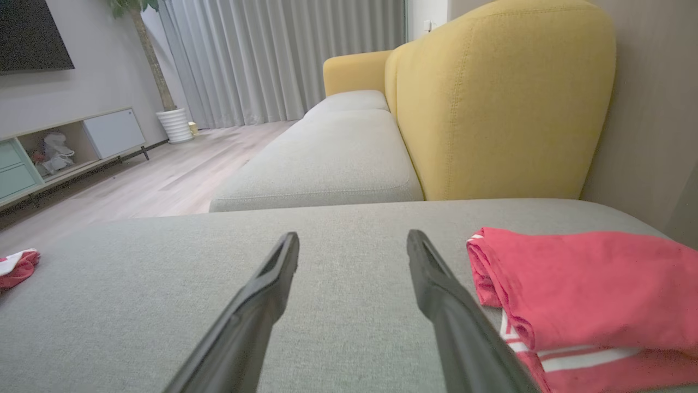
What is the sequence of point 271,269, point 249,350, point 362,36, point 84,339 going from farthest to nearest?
point 362,36
point 84,339
point 271,269
point 249,350

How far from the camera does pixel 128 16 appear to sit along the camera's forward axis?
2726 millimetres

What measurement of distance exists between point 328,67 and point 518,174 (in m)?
2.60

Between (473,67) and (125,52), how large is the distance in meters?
3.72

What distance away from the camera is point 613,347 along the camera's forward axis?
0.625 ft

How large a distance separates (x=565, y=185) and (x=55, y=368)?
2.675ft

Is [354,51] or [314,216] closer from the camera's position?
[314,216]

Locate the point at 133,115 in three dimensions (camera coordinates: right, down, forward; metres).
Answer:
(-1.991, -0.943, 2.409)

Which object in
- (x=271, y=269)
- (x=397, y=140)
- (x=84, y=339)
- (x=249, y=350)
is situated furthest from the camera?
(x=397, y=140)

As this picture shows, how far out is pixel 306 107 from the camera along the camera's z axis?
367.9 cm

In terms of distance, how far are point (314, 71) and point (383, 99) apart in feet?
6.05

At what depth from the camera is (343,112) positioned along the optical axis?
144.9 centimetres

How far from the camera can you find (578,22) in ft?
1.35

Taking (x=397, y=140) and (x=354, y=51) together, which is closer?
(x=397, y=140)

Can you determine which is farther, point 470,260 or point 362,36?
point 362,36

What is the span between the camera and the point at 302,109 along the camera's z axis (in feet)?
12.09

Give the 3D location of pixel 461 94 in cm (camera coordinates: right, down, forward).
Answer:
(20.4, -22.5, 48.5)

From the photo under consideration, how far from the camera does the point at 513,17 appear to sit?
1.396 feet

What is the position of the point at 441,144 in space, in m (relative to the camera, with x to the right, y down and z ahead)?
(0.192, -0.154, 0.559)

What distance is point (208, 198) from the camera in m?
1.56

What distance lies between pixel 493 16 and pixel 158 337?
65.3 cm

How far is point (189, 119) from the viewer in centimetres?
387.3

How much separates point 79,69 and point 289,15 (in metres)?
2.22
